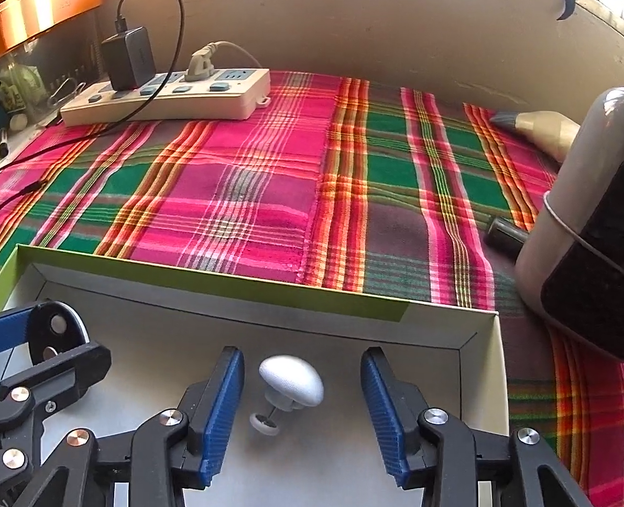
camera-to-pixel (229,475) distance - 99 mm
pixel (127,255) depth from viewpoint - 164 mm
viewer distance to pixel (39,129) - 306 mm
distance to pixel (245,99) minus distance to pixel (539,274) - 125 mm
